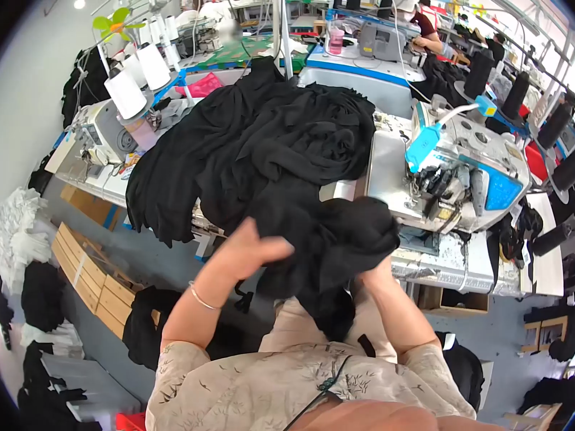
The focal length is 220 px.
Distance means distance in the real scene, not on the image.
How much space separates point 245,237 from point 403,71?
1085 millimetres

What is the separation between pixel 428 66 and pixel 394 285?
115.8cm

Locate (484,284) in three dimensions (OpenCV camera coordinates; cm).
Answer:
(50.0, 17.6, 37.0)

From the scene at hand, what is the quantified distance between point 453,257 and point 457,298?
78.3cm

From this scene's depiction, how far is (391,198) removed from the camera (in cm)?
39.1

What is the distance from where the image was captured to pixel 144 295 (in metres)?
0.739

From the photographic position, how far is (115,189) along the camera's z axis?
60.9 centimetres

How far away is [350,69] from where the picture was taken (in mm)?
834

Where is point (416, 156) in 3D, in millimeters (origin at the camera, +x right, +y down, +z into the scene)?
(189, -88, 276)

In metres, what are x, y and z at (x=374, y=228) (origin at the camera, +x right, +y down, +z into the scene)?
(0.113, 0.016, 0.269)

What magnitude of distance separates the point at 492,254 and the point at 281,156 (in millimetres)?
608

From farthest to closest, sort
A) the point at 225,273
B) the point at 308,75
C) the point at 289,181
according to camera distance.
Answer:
the point at 308,75
the point at 289,181
the point at 225,273

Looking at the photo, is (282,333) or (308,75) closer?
(282,333)

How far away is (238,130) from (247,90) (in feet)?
0.580

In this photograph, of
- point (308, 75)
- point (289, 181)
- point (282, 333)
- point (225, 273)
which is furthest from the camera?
point (308, 75)

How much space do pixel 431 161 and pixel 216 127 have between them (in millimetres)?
555

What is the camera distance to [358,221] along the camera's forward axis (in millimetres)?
276

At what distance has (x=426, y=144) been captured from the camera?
27.2 centimetres

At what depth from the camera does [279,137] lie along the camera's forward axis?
0.549 m

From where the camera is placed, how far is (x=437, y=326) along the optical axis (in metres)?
0.992

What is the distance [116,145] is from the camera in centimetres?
60.1

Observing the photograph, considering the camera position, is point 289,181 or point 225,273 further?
point 289,181

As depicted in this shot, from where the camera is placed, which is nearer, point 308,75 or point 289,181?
point 289,181
